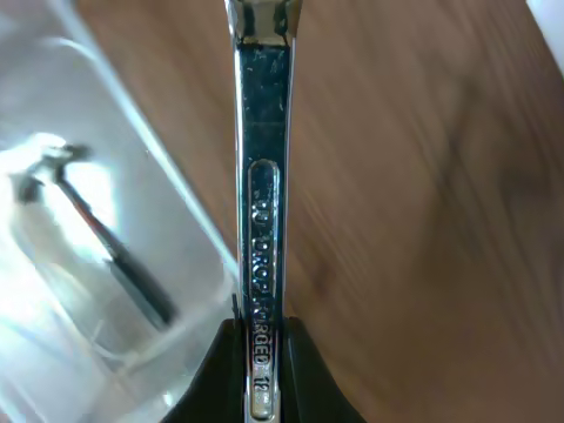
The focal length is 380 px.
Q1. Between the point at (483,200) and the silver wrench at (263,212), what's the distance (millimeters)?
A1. 357

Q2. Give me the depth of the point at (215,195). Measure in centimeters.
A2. 34.5

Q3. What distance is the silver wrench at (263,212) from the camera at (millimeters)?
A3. 78

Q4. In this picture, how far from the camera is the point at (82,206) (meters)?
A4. 0.331

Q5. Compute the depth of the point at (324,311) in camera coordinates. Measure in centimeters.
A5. 36.9

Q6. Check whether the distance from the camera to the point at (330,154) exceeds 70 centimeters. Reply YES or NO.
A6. NO

